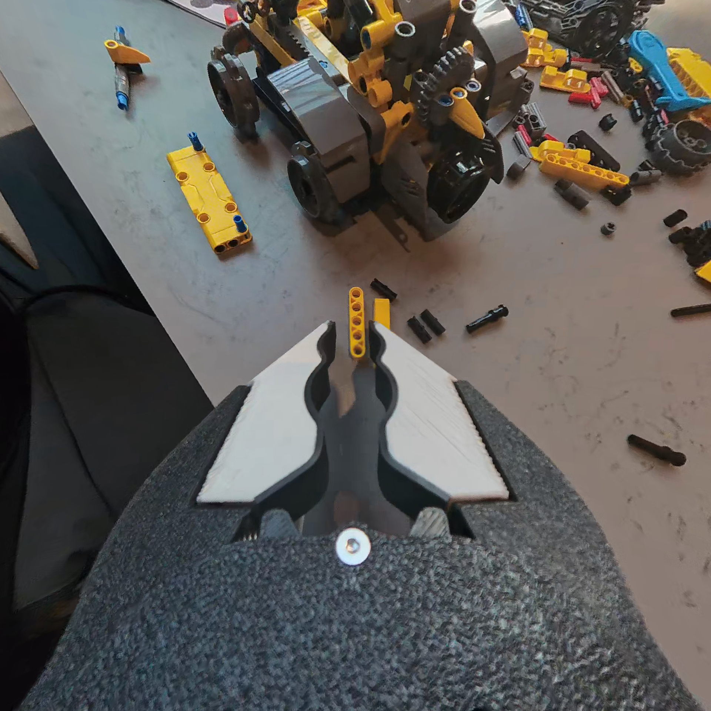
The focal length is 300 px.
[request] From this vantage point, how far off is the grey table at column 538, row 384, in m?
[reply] 0.163 m
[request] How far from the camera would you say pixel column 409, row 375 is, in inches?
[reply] 3.9 in
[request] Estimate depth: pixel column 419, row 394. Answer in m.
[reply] 0.091 m
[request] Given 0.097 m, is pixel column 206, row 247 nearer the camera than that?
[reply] no
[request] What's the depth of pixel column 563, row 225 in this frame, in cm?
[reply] 19.3 cm
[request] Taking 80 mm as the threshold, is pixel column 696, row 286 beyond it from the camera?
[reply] yes
